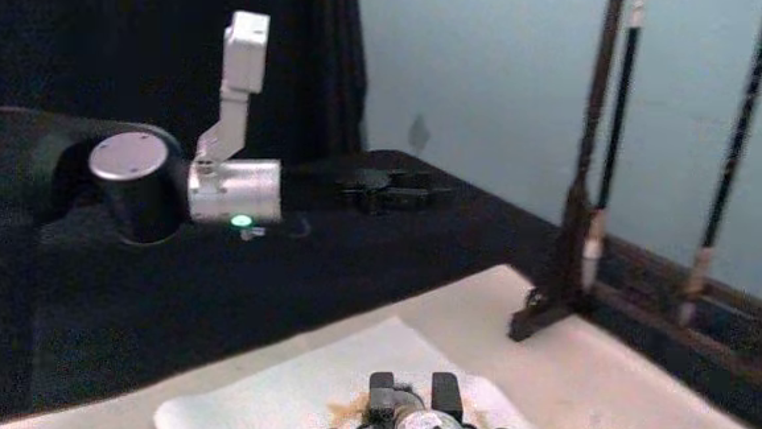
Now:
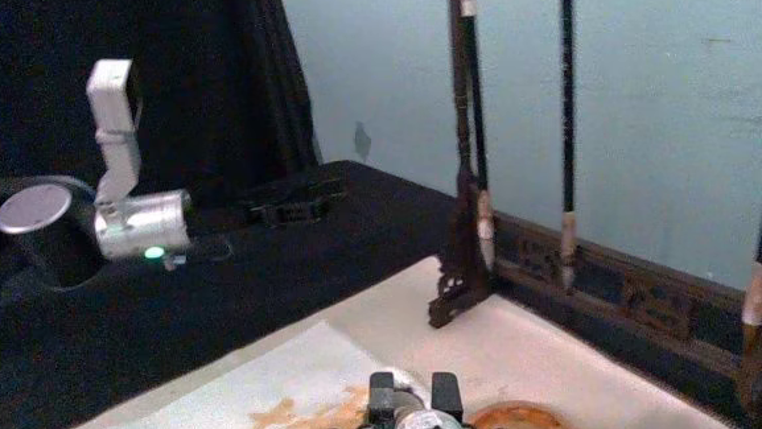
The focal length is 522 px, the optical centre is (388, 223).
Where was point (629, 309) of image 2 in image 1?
[752, 357]
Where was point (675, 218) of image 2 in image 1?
out of view
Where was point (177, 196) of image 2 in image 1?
[274, 165]
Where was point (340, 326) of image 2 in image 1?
[414, 324]
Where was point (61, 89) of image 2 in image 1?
[125, 35]
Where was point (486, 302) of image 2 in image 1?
[568, 323]
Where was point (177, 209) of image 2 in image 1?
[274, 179]
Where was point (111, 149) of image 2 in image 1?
[230, 107]
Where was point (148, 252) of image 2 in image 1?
[235, 219]
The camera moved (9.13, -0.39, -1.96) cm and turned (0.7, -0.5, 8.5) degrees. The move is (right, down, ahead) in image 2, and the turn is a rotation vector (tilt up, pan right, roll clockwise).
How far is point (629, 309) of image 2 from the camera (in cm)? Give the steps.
Same point in image 1: (752, 357)
Lens distortion: small
Corrected for the turn = (752, 357) rotated by (-0.7, 0.5, -8.5) degrees = (776, 308)
Shift in x = 776 − 629 = 147 px
Pixels from centre = 776 − 388 = 388 px
Depth = (focal length × move right − pixels from centre × move ahead) ÷ shift = (522 × 9.13 − 388 × (-1.96)) ÷ 147 = (4765.86 − (-760.48)) ÷ 147 = 5526.34 ÷ 147 = 37.6 cm
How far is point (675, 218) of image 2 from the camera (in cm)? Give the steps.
Same point in image 1: out of view, so can't triangulate
Depth ≈ 48.7 cm
